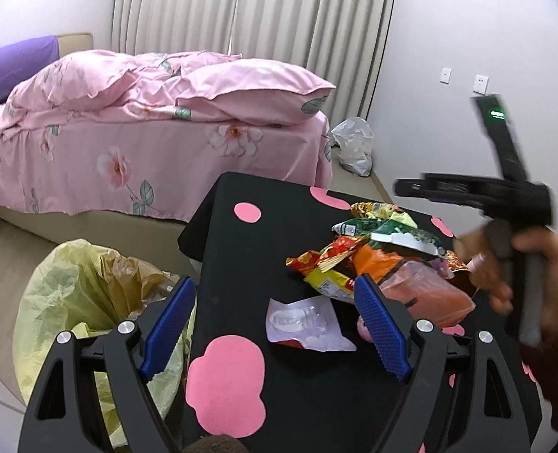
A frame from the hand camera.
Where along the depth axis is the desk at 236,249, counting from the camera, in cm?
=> 27 cm
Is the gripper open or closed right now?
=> It's open.
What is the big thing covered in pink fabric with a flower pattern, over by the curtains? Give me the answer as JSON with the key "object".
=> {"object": "bed"}
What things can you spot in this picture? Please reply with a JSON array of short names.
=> ["bed", "pink floral bedding", "curtains", "black table with pink spots", "crumpled wrappers", "lined bin", "plastic bag", "wall switches", "gripper", "blurry black device", "hand"]
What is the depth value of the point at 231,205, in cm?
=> 34 cm
